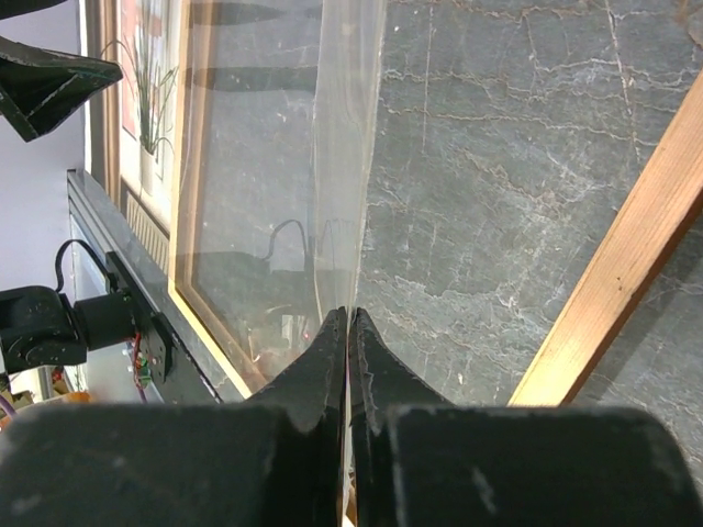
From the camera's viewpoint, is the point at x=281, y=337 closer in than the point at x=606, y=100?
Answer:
no
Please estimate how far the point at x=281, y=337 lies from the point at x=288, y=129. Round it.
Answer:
15 centimetres
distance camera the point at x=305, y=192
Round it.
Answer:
30 centimetres
